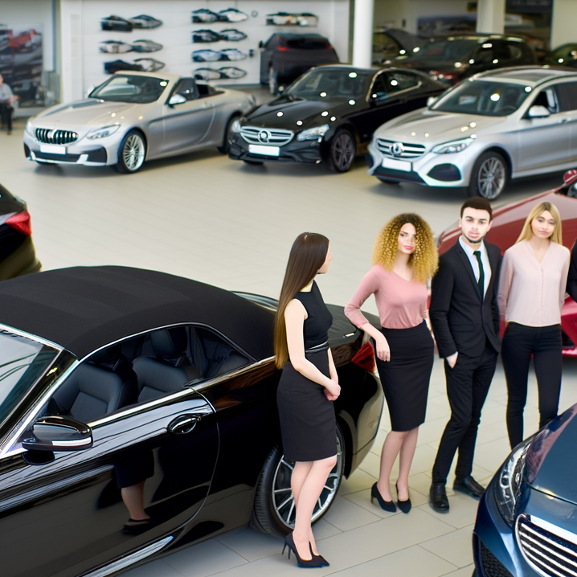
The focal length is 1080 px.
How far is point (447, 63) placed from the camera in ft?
66.9

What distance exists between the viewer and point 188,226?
12.8m

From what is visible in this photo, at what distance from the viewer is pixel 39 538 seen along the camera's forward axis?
4.35m

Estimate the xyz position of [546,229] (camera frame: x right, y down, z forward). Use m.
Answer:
(1.36, -0.31, 5.65)

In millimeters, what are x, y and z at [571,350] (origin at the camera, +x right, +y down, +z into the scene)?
(2046, 450, 7744)

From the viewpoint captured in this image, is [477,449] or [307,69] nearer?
[477,449]

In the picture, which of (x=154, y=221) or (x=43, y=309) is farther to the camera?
(x=154, y=221)

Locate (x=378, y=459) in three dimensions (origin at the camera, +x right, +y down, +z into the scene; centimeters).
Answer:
(55, 103, 652)

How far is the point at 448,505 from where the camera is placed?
5.81 metres

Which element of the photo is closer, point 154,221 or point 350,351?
point 350,351

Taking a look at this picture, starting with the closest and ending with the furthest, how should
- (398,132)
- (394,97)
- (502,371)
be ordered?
(502,371) → (398,132) → (394,97)

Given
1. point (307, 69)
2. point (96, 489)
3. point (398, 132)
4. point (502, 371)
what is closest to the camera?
point (96, 489)

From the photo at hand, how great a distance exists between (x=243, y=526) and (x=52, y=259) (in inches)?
247

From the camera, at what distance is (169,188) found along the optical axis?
15.1m

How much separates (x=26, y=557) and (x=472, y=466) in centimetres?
288

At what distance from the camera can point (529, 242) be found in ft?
18.9

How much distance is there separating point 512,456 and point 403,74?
13.2 meters

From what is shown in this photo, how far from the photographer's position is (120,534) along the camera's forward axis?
4634 millimetres

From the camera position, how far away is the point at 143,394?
4.90 m

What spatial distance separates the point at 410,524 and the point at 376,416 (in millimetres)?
589

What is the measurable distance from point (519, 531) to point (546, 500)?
6.3 inches

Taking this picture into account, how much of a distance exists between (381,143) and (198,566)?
382 inches

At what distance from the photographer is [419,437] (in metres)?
6.83
